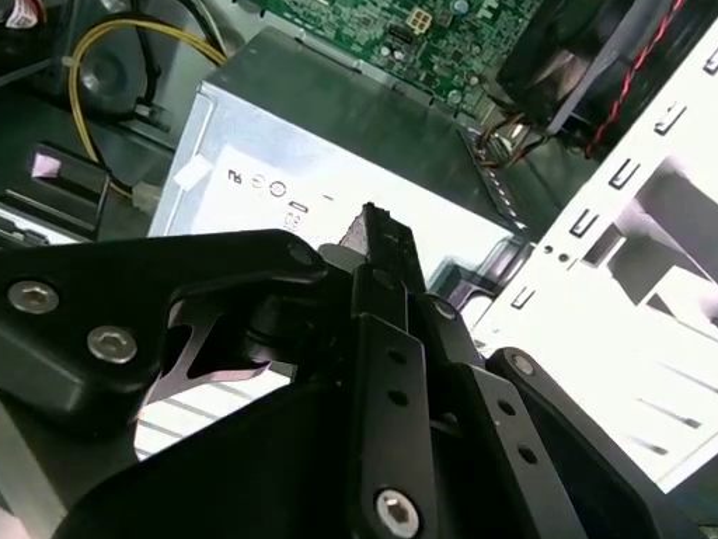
Along the viewing direction, how far away is the spot at (474, 430)? roughly 8.8 centimeters
Quick one: the spot at (160, 345) nearer the lens than the spot at (321, 167)? True or false? true
From this vantage point, how far off is the spot at (574, 129)? roughly 20.5 centimeters
What's the camera depth reading for the spot at (363, 273)? roughly 11.8 centimeters
